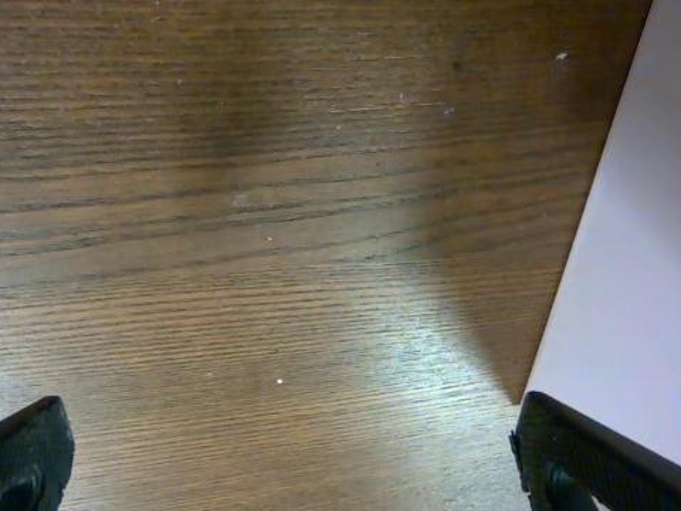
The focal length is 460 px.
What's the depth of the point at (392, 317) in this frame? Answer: about 6.3 in
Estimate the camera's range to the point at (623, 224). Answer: about 6.0 in
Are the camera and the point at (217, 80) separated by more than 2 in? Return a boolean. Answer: true
